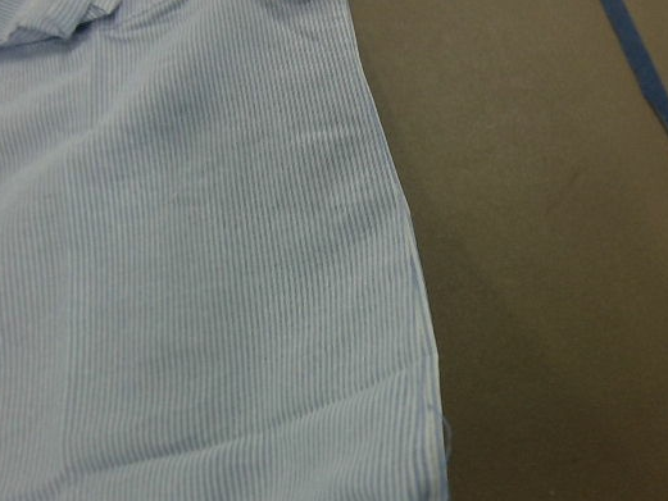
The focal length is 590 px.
Q1. How distant is point [21, 1] from point [332, 98]?
(A) 20.4 cm
(B) 42.9 cm
A1. A

Q2. Can you tell me whether point [21, 1] or point [332, 98] is closer to the camera?
(A) point [21, 1]
(B) point [332, 98]
A2. B

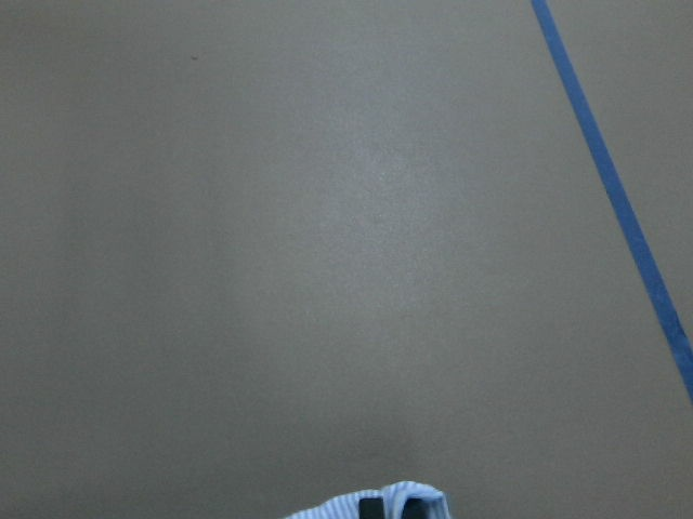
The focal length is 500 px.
Q3. How distant is point [247, 234] from point [17, 374]?
(A) 6.6 cm
(B) 20.1 cm
(C) 11.5 cm
A3. C

Q4. Can you tell me whether point [377, 182] or point [677, 491] is closer to the camera?
(A) point [677, 491]
(B) point [377, 182]
A4. A

